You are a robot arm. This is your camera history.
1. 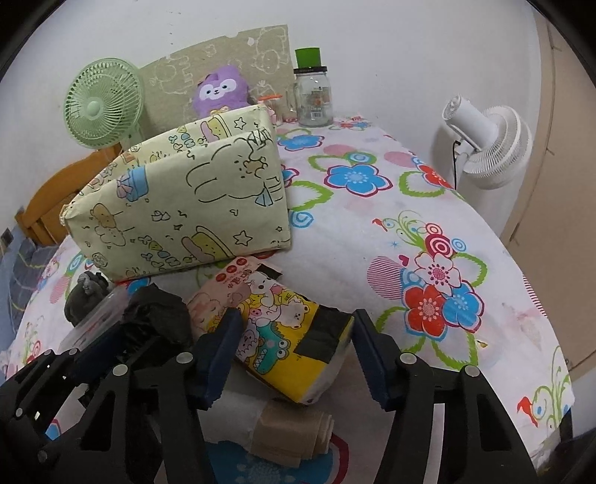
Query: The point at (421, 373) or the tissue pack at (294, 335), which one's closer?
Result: the point at (421, 373)
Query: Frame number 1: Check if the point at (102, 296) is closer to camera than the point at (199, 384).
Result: no
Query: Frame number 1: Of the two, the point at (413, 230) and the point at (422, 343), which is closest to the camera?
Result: the point at (422, 343)
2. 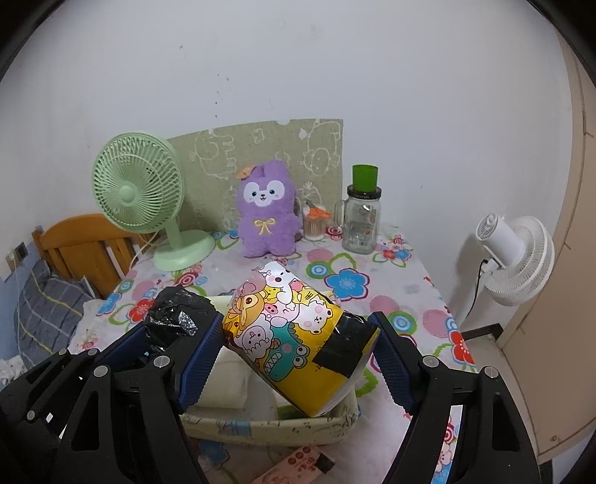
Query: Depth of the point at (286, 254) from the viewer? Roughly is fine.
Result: roughly 20 inches
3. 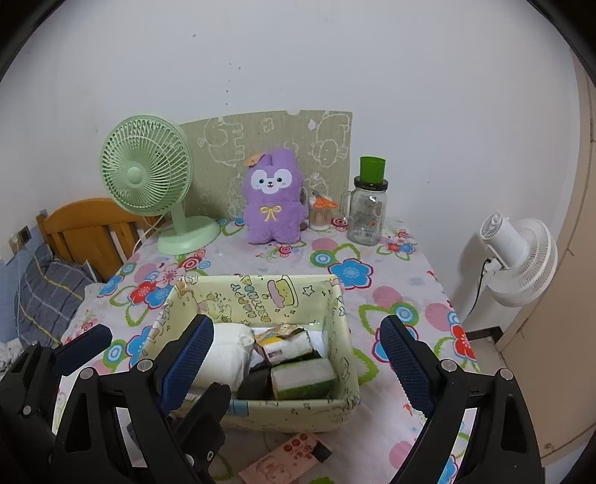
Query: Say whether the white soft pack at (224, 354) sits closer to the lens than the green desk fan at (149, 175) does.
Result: yes
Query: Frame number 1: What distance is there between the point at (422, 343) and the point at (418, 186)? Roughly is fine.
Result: roughly 8 inches
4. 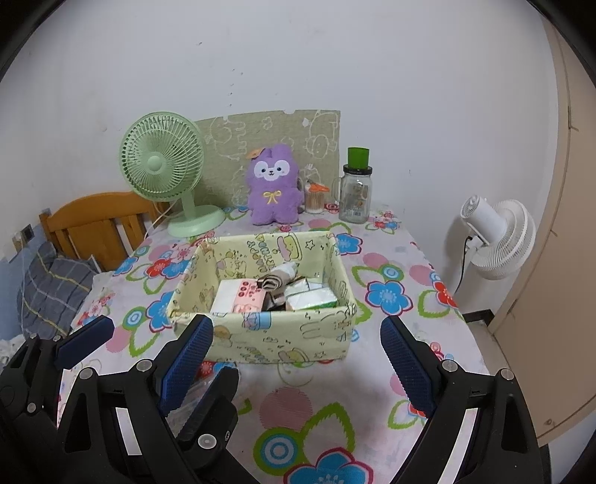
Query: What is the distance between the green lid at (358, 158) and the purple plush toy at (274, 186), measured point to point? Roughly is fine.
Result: roughly 8 inches
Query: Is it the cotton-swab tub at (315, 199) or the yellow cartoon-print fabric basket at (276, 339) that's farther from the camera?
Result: the cotton-swab tub
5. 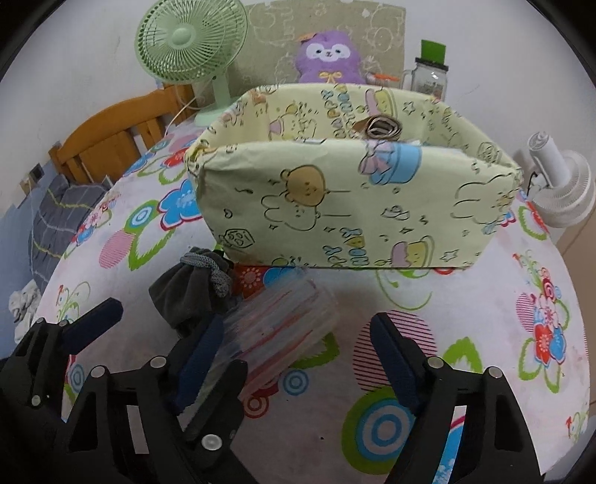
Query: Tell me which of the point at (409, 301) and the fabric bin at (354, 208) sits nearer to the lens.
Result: the fabric bin at (354, 208)
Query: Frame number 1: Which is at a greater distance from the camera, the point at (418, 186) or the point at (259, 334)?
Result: the point at (418, 186)
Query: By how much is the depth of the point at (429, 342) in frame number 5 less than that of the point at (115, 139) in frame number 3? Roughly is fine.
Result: 6 inches
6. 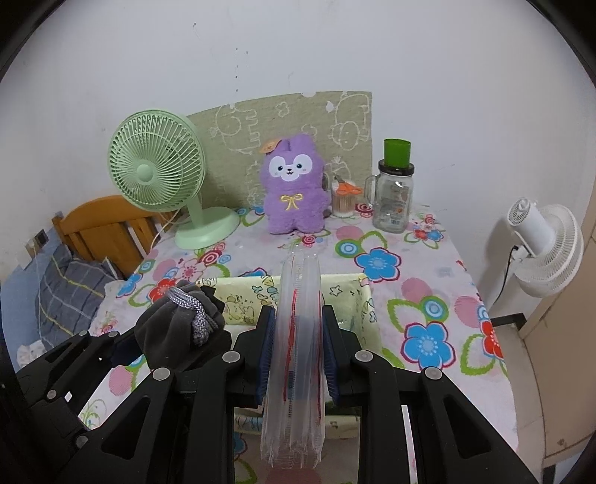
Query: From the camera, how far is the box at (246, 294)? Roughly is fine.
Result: roughly 10 inches
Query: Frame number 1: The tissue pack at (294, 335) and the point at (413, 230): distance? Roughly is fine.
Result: roughly 6 inches
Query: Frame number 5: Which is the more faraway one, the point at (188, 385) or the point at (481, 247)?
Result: the point at (481, 247)
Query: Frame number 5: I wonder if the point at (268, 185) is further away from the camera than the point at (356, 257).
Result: no
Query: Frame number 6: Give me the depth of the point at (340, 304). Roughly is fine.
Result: roughly 10 inches
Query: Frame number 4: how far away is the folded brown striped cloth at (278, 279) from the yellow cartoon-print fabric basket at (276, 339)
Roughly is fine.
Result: roughly 3 inches
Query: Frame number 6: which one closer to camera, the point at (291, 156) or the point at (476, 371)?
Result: the point at (476, 371)
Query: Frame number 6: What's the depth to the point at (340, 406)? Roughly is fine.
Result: roughly 3 inches
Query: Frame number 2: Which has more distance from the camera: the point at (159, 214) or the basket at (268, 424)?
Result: the point at (159, 214)
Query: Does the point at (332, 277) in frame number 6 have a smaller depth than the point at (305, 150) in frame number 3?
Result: yes
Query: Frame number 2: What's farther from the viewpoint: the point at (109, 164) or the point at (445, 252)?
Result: the point at (445, 252)
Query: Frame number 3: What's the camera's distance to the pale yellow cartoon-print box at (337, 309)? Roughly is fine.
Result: roughly 9 inches
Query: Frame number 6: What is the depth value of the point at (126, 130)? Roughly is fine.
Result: roughly 11 inches
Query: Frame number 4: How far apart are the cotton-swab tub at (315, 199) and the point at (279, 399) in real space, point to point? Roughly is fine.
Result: roughly 19 inches
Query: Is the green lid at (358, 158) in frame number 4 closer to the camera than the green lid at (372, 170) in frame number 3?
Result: no
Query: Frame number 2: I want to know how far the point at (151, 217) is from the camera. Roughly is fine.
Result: roughly 15 inches
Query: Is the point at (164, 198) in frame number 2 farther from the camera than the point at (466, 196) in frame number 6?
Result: no
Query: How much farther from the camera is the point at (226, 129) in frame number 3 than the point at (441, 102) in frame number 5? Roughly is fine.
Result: 13 inches
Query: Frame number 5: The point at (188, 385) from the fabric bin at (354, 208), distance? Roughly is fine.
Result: roughly 4 inches
